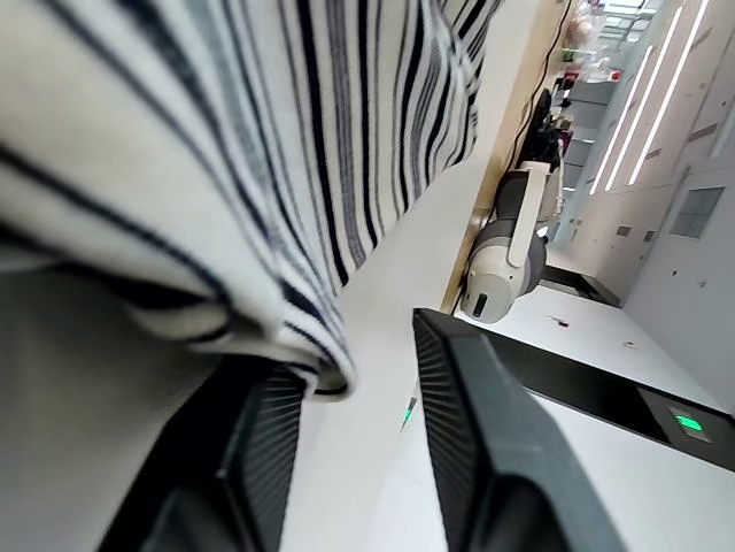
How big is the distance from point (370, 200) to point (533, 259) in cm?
45.8

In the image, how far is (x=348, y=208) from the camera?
0.349ft

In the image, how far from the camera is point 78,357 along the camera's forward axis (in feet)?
0.201

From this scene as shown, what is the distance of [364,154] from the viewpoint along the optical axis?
101mm

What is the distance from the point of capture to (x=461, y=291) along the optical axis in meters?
0.575

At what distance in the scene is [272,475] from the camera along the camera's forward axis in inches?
2.66

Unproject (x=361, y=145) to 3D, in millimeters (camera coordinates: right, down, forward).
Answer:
(-1, -42, 98)

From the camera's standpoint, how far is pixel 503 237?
50.5cm

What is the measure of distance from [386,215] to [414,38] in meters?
0.053

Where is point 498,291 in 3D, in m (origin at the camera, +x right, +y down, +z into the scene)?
(0.190, -0.008, 0.493)

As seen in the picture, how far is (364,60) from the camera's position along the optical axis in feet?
0.277

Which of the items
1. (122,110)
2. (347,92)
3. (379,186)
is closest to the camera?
(122,110)

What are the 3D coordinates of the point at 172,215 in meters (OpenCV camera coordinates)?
(-0.028, -0.012, 0.052)

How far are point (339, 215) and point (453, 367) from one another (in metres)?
0.059

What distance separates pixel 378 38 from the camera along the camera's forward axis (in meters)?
0.084

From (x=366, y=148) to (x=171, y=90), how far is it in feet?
0.199

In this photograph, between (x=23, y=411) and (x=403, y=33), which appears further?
(x=403, y=33)

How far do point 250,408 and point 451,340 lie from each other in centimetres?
4.0

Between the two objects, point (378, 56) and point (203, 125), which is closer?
point (203, 125)

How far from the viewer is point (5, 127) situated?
0.132ft

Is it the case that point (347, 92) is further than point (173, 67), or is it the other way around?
point (347, 92)

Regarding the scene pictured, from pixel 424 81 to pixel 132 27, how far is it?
0.084 meters

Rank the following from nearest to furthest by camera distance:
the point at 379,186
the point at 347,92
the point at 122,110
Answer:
the point at 122,110 < the point at 347,92 < the point at 379,186
